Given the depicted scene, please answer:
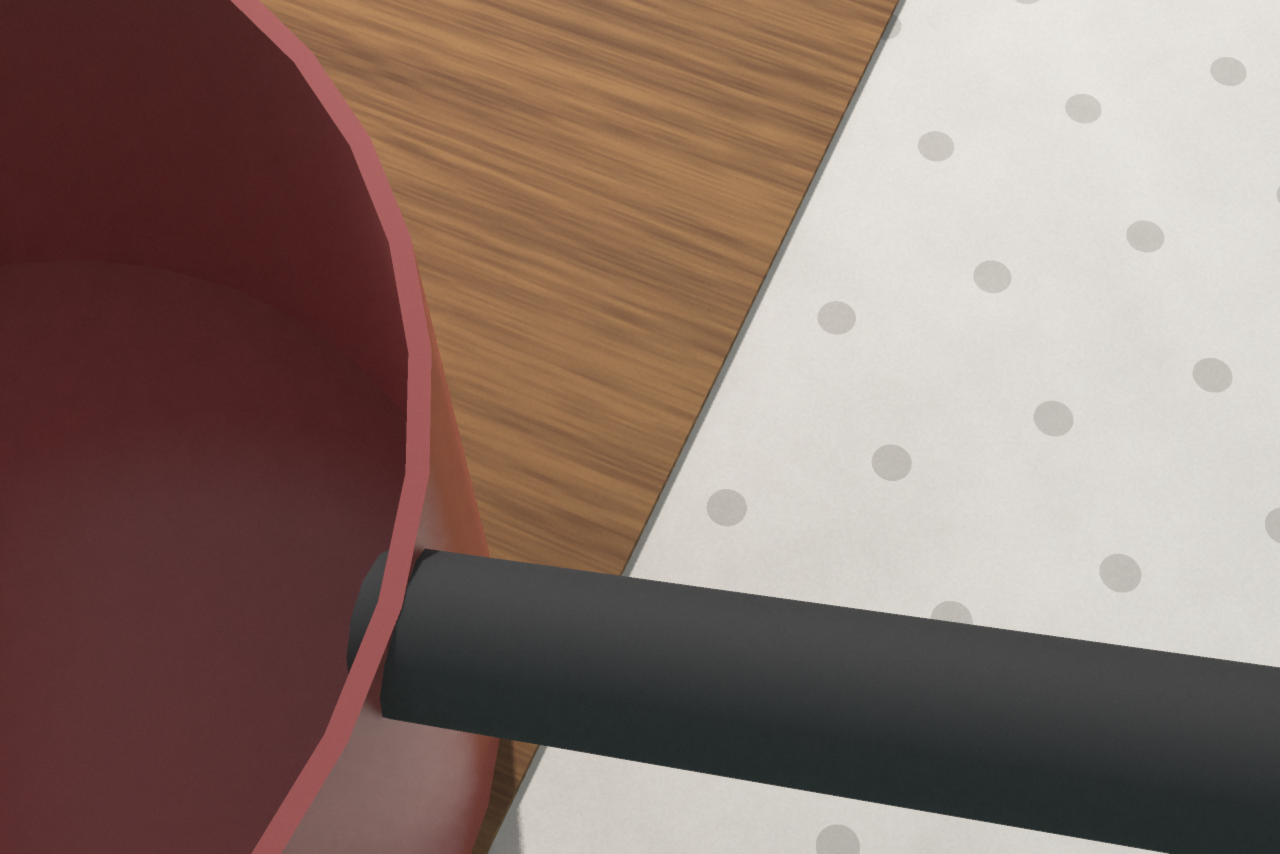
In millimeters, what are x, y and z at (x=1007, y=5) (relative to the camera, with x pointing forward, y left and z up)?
(377, -85, 97)

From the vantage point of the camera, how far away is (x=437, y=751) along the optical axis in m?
0.241

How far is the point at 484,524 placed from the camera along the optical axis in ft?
1.064

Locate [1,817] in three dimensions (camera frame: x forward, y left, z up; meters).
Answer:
(0.298, 0.116, -0.071)

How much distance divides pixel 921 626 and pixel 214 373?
0.195 metres

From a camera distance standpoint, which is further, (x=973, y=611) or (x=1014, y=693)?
(x=973, y=611)

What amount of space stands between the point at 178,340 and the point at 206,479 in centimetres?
3.3

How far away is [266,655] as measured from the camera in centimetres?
31.0

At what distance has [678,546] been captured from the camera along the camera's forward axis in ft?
1.062

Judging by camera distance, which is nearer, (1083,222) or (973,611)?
(973,611)

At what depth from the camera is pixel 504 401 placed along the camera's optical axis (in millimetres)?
336

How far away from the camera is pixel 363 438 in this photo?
1.078 feet

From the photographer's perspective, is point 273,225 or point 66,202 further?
point 66,202

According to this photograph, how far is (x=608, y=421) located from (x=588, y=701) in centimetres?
14.8

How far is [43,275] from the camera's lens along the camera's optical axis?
1.138 ft

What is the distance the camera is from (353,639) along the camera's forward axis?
0.646ft

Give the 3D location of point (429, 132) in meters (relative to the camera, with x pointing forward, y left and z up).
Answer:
(0.364, 0.047, 0.066)

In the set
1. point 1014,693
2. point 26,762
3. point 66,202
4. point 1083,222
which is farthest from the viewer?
point 1083,222

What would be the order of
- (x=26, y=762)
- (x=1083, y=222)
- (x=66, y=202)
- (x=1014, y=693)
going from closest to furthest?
(x=1014, y=693), (x=26, y=762), (x=66, y=202), (x=1083, y=222)

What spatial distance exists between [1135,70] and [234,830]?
0.823ft

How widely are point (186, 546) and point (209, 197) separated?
68 millimetres

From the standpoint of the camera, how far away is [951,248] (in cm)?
35.1
